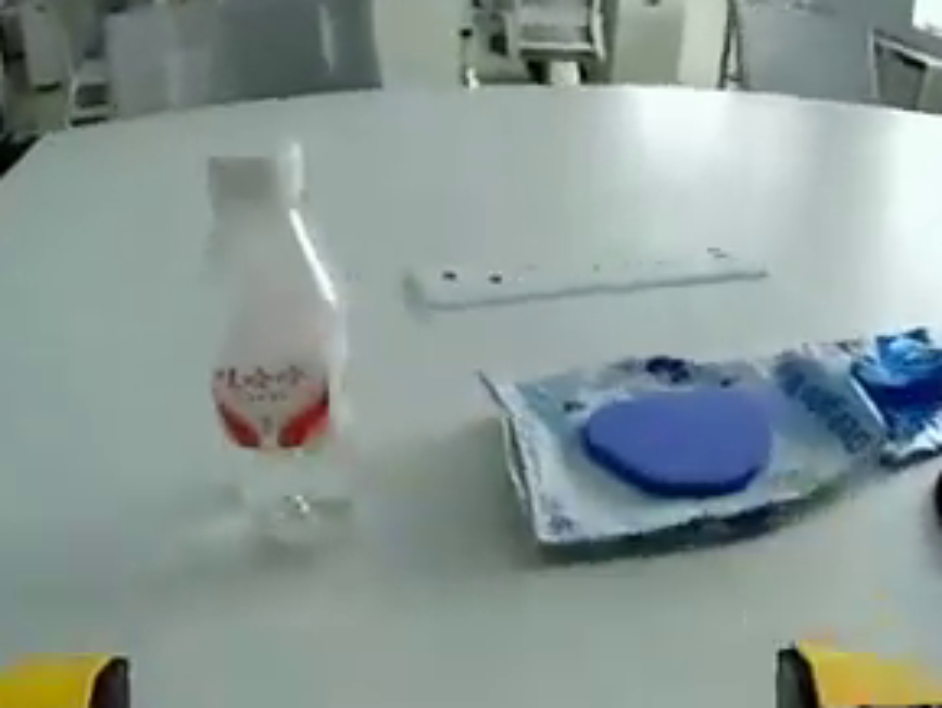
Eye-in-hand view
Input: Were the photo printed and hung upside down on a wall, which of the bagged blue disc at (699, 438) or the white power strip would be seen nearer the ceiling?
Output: The bagged blue disc.
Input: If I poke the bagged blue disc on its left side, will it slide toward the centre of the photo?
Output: No.
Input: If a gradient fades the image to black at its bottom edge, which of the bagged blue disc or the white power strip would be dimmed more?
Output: The bagged blue disc.
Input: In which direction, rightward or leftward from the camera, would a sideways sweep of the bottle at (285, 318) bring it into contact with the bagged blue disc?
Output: Rightward.
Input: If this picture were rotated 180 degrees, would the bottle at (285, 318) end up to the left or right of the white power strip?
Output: Right.
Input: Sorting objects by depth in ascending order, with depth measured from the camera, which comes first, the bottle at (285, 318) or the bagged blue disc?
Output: The bottle.
